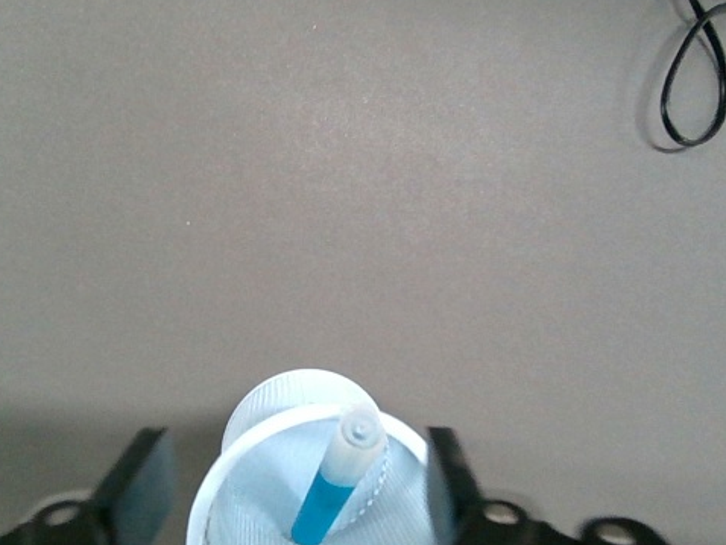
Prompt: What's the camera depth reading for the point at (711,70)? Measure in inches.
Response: 13 inches.

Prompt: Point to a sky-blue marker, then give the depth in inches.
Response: (327,503), 8 inches

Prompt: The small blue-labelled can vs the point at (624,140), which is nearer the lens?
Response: I can't see the small blue-labelled can here.

